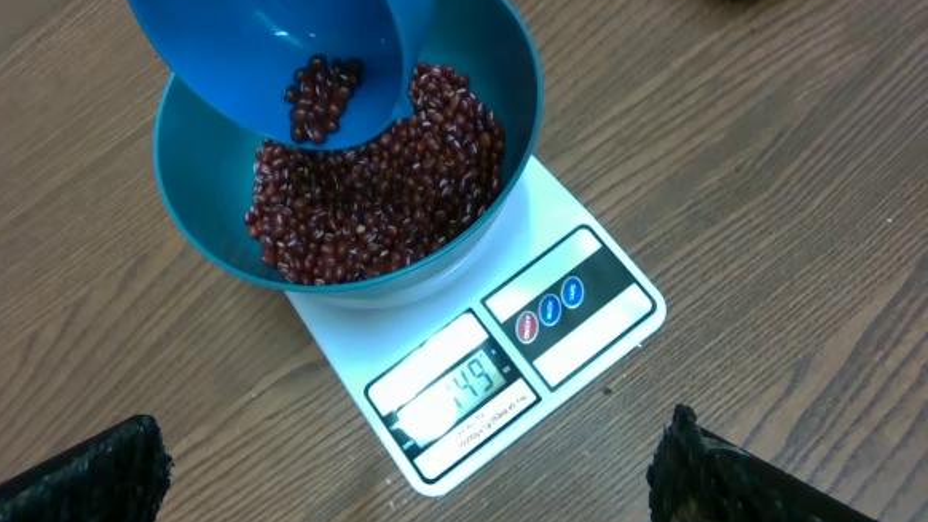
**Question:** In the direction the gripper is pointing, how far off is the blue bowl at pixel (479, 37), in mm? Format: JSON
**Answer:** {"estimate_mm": 199}

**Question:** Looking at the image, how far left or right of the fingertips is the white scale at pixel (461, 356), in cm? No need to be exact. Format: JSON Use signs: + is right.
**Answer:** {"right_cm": 2}

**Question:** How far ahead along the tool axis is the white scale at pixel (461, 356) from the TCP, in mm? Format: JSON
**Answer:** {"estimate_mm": 138}

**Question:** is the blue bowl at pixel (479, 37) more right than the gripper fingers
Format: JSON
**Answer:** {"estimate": true}

